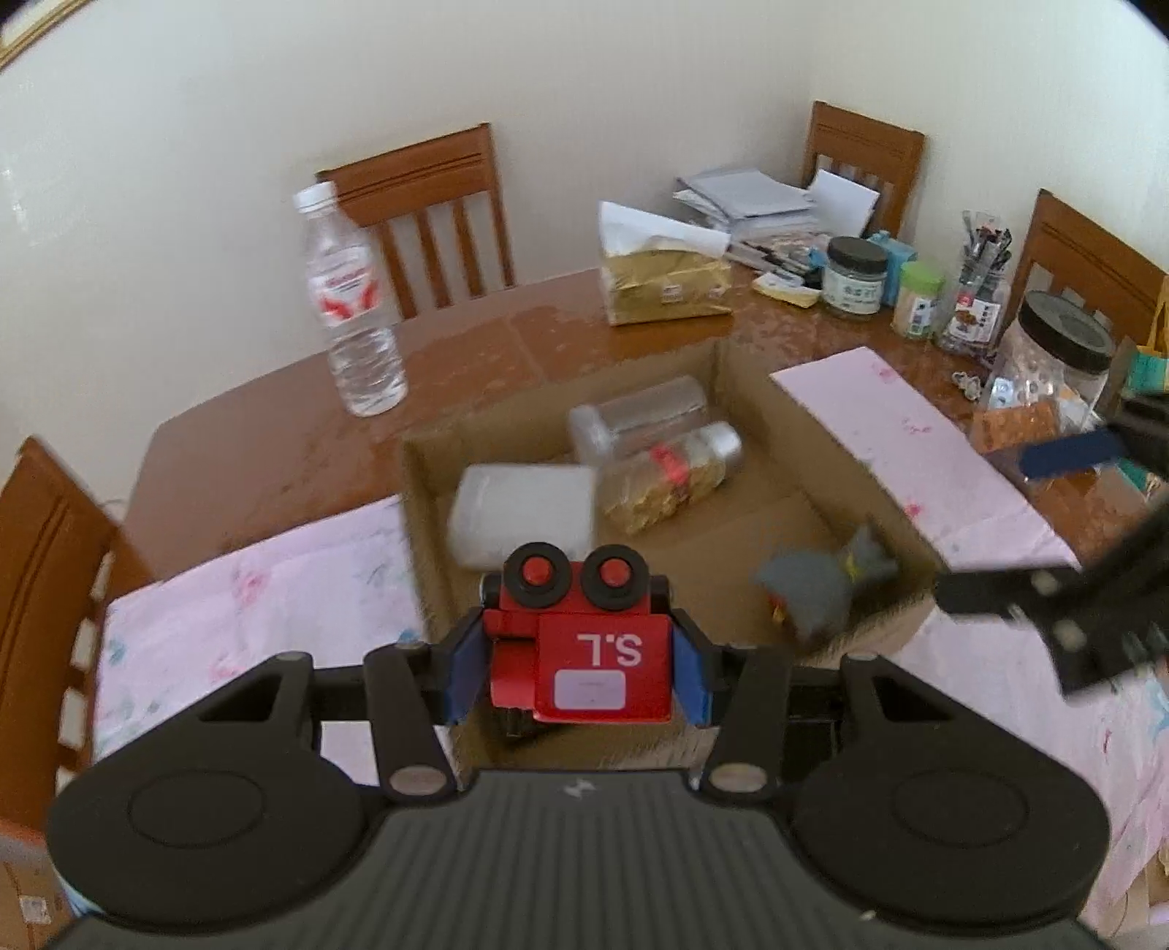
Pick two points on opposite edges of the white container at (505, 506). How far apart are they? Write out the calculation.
Physical size ≈ 8.4 cm
Edge pixels: (449, 517), (593, 517)
Apparent size = 593 - 449 = 144 px
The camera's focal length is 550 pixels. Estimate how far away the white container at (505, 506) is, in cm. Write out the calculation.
Depth = focal length * physical size / apparent size = 550 * 8.4 / 144 = 32.1 cm
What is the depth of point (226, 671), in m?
0.31
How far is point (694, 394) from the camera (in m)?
0.36
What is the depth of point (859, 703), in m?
0.07
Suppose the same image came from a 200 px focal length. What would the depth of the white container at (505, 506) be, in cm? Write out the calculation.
Depth = focal length * physical size / apparent size = 200 * 8.4 / 144 = 11.7 cm
